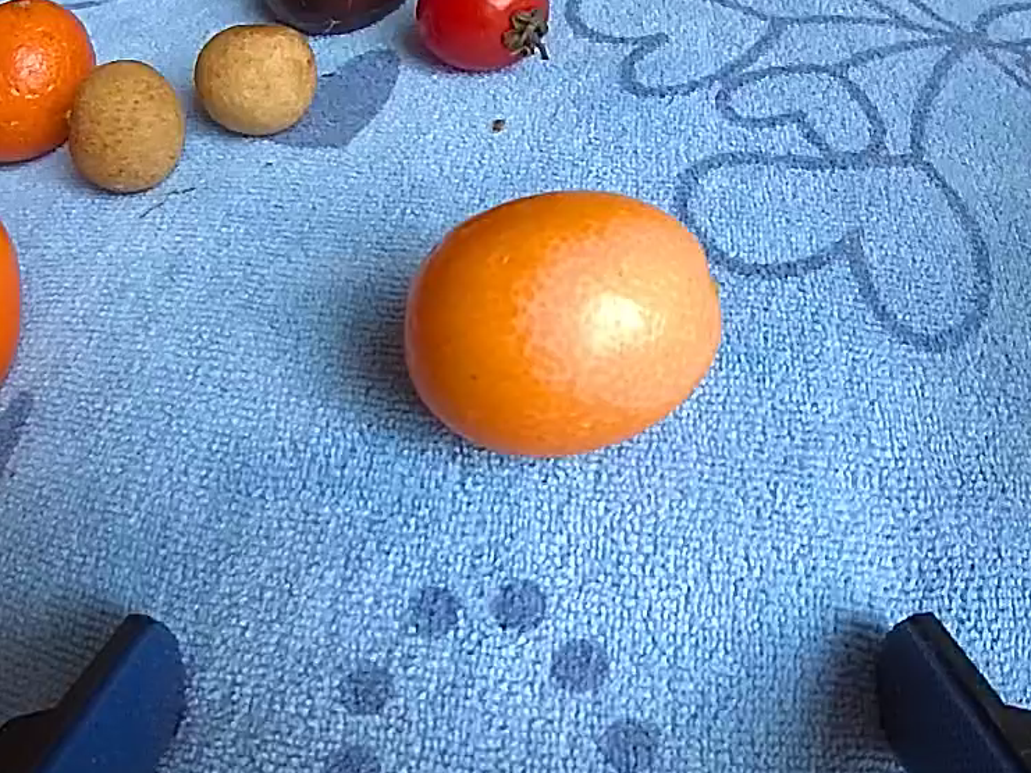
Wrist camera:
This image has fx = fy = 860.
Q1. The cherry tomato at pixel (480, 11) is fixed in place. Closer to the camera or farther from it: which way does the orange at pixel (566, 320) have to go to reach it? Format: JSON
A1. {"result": "farther"}

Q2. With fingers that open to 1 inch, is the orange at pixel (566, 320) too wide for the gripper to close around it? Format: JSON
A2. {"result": true}

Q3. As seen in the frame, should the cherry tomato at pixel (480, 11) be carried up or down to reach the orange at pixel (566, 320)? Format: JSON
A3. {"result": "down"}

